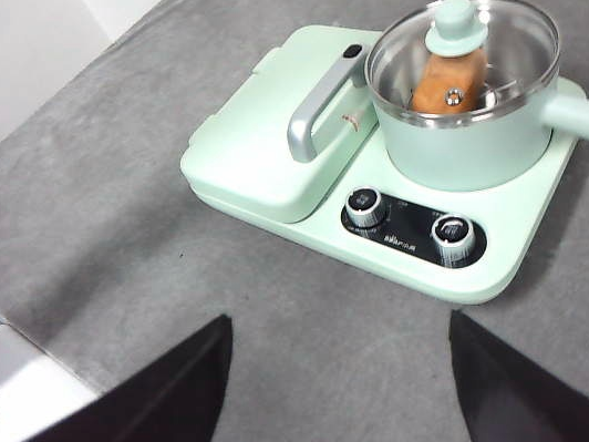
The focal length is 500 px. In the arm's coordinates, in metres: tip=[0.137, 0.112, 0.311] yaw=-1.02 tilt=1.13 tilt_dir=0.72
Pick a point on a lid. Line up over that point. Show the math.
Lid: at (516, 41)
Spot straight below the gripper: below the image
Error right in the image ≈ 0.108 m
Error up in the image ≈ 0.340 m
Image right, in the arm's axes = (cos(yaw), sin(yaw)) = (cos(-1.02), sin(-1.02)) = (0.523, -0.852)
Image up, in the arm's axes = (-sin(yaw), cos(yaw)) = (0.852, 0.523)
Move = error right × image right + error up × image up = 0.108 × (0.523, -0.852) + 0.340 × (0.852, 0.523) = (0.346, 0.086) m
New position = tip + move = (0.137, 0.112) + (0.346, 0.086) = (0.483, 0.198) m
Distance to move = √(0.346² + 0.086²) = 0.357 m
Already lined up (within 0.02 m)? 0.357 ≥ 0.02, so no
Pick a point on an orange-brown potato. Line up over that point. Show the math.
Orange-brown potato: at (440, 84)
Spot straight below the gripper: below the image
Error right in the image ≈ 0.038 m
Error up in the image ≈ 0.296 m
Image right, in the arm's axes = (cos(yaw), sin(yaw)) = (cos(-1.02), sin(-1.02)) = (0.523, -0.852)
Image up, in the arm's axes = (-sin(yaw), cos(yaw)) = (0.852, 0.523)
Move = error right × image right + error up × image up = 0.038 × (0.523, -0.852) + 0.296 × (0.852, 0.523) = (0.272, 0.122) m
New position = tip + move = (0.137, 0.112) + (0.272, 0.122) = (0.409, 0.234) m
Distance to move = √(0.272² + 0.122²) = 0.298 m
Already lined up (within 0.02 m)? 0.298 ≥ 0.02, so no
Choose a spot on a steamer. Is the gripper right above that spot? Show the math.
Steamer: at (473, 151)
Spot straight below the gripper: below the image
Error right in the image ≈ 0.051 m
Error up in the image ≈ 0.242 m
Image right, in the arm's axes = (cos(yaw), sin(yaw)) = (cos(-1.02), sin(-1.02)) = (0.523, -0.852)
Image up, in the arm's axes = (-sin(yaw), cos(yaw)) = (0.852, 0.523)
Move = error right × image right + error up × image up = 0.051 × (0.523, -0.852) + 0.242 × (0.852, 0.523) = (0.233, 0.083) m
New position = tip + move = (0.137, 0.112) + (0.233, 0.083) = (0.370, 0.195) m
Distance to move = √(0.233² + 0.083²) = 0.247 m
Lined up (within 0.02 m)? 0.247 ≥ 0.02, so no
